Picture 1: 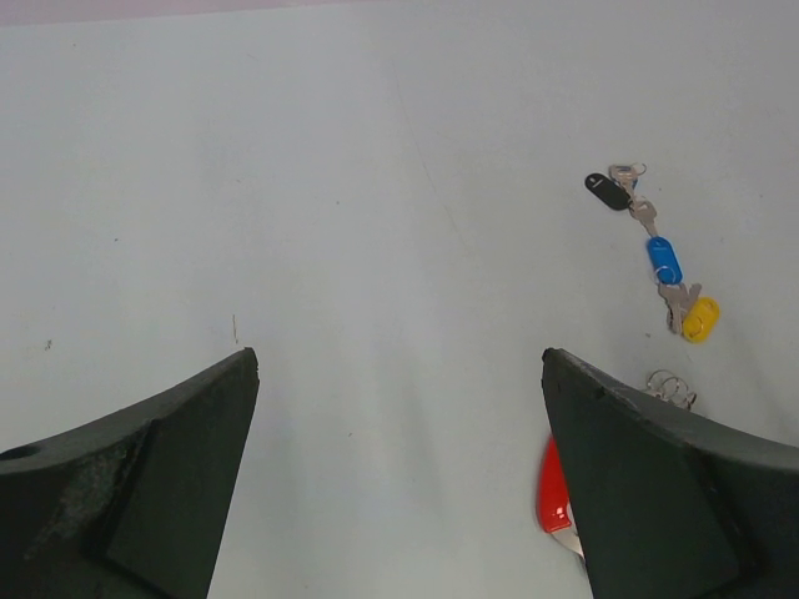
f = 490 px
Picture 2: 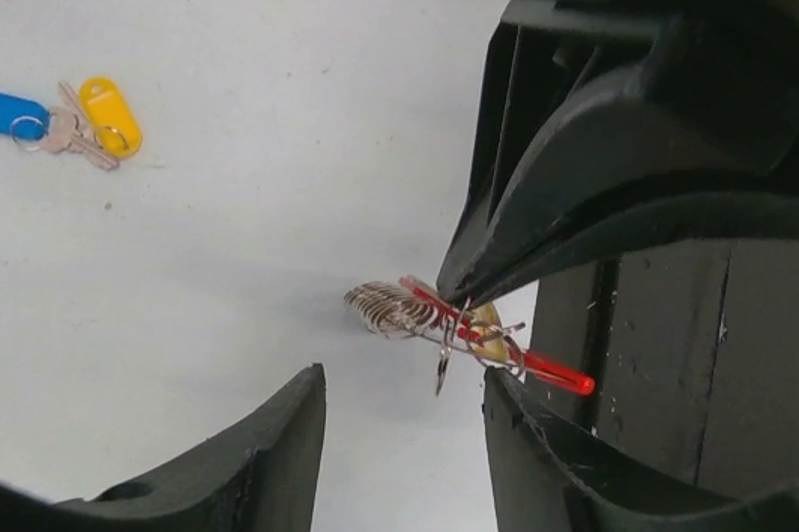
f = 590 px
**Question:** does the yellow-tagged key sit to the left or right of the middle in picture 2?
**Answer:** left

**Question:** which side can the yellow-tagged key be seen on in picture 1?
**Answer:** right

